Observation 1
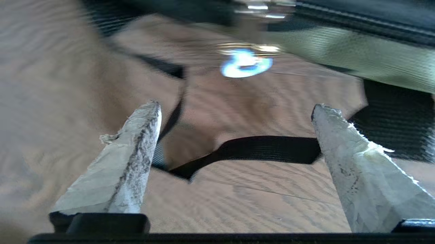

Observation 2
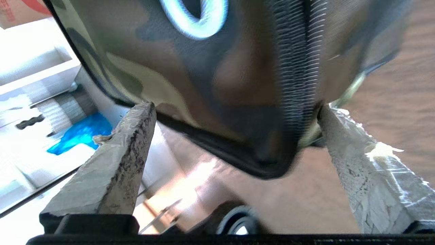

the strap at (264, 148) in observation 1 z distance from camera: 238mm
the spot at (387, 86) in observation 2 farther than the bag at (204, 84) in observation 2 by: 70mm
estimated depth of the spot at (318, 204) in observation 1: 240mm
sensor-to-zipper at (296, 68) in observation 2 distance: 94mm
